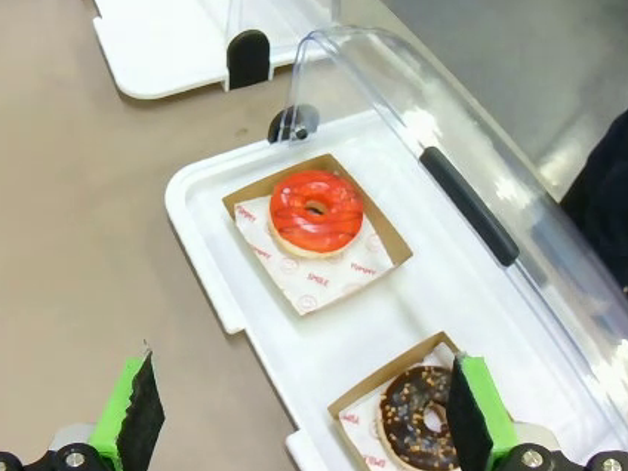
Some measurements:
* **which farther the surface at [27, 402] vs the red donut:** red donut
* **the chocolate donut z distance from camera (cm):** 41.2
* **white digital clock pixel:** white digital clock not visible
